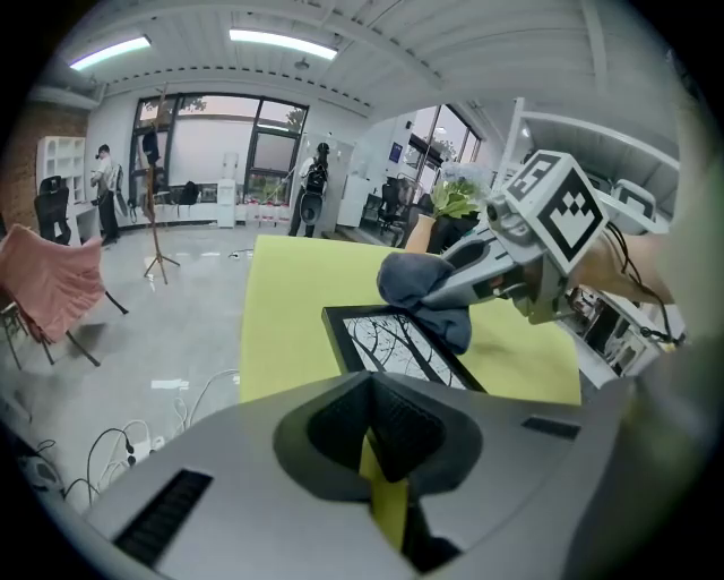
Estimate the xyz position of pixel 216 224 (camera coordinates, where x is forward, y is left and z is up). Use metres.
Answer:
(2.529, 2.837, 1.242)

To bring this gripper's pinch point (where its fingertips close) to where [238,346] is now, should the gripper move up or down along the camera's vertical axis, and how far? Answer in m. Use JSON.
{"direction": "down", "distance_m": 0.305}

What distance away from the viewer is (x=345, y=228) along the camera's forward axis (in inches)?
145.38

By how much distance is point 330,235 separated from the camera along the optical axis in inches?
129.00

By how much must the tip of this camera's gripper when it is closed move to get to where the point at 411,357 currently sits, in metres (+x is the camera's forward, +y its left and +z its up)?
(0.045, -0.036, -0.011)

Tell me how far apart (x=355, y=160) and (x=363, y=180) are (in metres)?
0.464

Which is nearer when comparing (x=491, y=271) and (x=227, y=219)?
(x=491, y=271)

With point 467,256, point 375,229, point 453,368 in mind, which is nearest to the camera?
point 453,368

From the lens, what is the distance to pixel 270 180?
9.686 ft

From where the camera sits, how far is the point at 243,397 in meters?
0.092

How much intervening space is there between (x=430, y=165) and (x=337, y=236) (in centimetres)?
396.1

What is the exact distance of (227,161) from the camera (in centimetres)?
198.8

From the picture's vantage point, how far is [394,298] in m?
0.178

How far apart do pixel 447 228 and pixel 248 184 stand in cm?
375.3

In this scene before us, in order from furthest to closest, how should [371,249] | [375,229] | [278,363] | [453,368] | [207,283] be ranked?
[375,229] > [207,283] > [371,249] > [453,368] > [278,363]

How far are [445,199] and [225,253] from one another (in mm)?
2451

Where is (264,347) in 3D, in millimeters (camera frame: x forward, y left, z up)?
(132, 88, -50)

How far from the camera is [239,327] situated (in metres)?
1.030

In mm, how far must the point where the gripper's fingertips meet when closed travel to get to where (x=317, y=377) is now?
52

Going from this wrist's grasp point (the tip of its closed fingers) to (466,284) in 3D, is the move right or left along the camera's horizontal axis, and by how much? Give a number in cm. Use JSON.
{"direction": "right", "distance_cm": 8.7}

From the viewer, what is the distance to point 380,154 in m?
3.337

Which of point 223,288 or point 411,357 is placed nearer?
point 411,357

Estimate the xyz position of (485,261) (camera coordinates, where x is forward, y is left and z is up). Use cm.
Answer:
(14.3, -11.5, 2.8)

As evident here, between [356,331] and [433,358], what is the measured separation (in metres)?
0.083

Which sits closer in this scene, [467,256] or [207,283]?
[467,256]

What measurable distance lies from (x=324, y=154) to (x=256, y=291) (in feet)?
9.099

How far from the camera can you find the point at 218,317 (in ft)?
3.371
